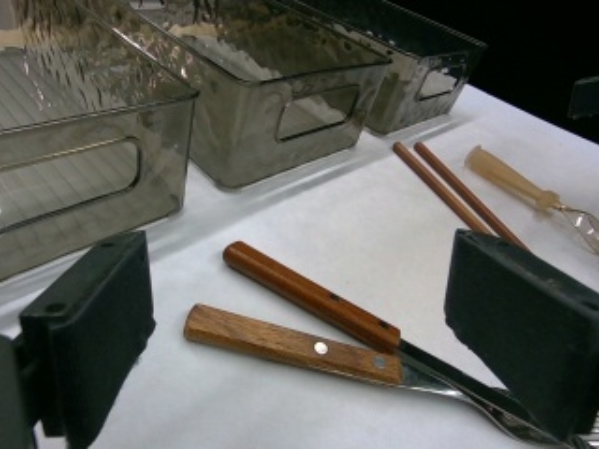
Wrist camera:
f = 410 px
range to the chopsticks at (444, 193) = 13.2 in
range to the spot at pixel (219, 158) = 10.1 in
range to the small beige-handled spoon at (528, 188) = 14.7 in
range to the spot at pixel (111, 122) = 6.5 in
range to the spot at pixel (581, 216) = 14.4 in
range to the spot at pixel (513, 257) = 3.2 in
